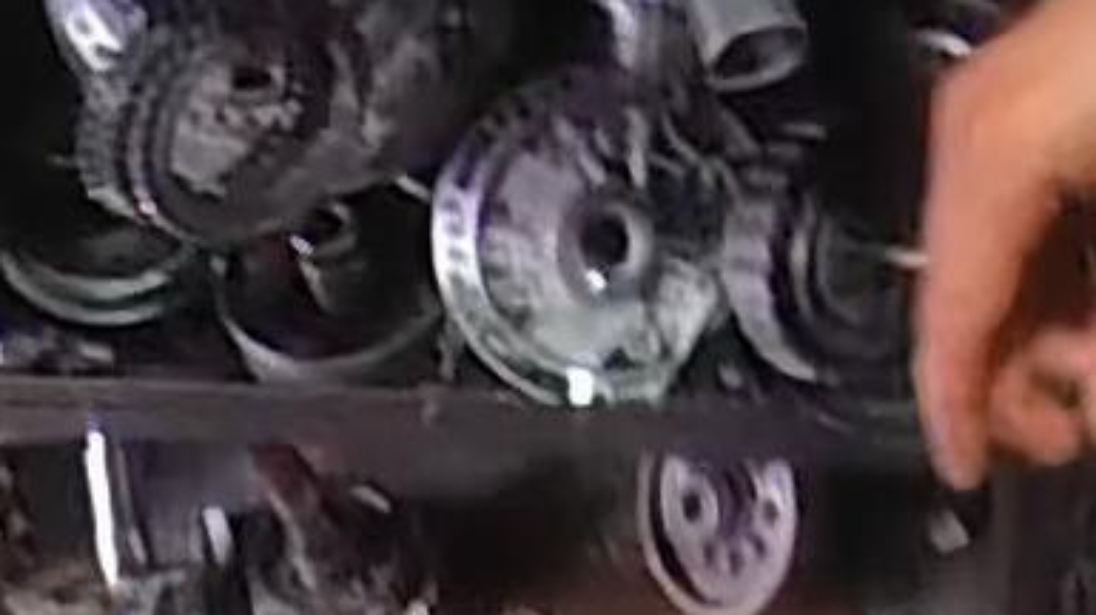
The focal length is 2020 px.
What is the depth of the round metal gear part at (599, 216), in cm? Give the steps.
Edge pixels: (579, 66), (579, 409)
Real size ~ 19.5 cm
Size in pixels = 409 - 66 = 343 px
Depth = focal length * real size / size in pixels = 2020 * 19.5 / 343 = 114.8 cm
